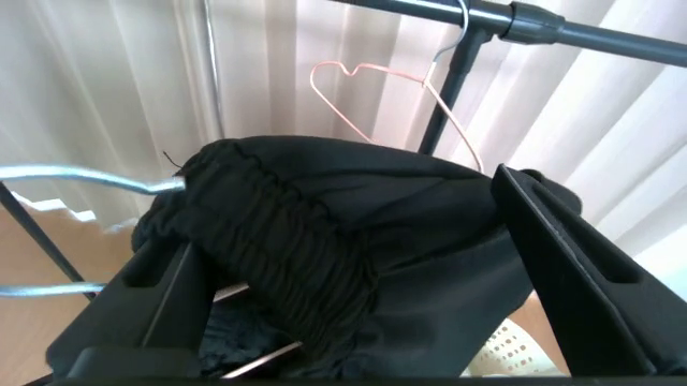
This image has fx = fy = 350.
> Point [101, 260] and point [115, 146]: which is further from the camera?
Point [101, 260]
> Point [630, 77] and point [574, 31]: which is further from the camera?
Point [630, 77]
> Point [20, 320] and point [487, 55]: which is further from the camera?
Point [20, 320]
> What distance is point [13, 277] from the camera at?
49.5 inches
> How distant is point [574, 31] from point [487, 55]?
16.3 inches
> Distance of point [13, 277] relative to point [20, 320]?
7.7 inches
> Checking: how far is point [101, 260] from point [115, 146]?
24.1 inches
